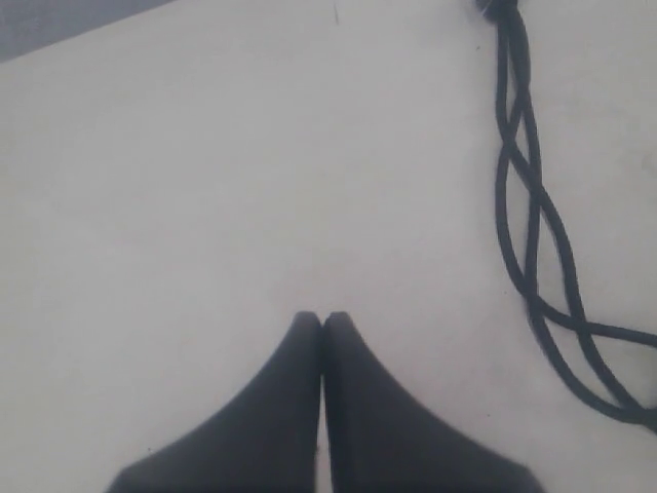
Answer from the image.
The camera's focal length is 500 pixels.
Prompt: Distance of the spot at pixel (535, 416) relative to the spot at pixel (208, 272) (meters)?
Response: 0.216 m

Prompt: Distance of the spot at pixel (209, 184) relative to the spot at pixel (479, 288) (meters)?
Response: 0.201 m

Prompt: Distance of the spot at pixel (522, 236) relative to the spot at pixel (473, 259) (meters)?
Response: 0.032 m

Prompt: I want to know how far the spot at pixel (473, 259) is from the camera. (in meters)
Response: 0.313 m

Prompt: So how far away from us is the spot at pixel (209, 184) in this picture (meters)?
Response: 0.371 m

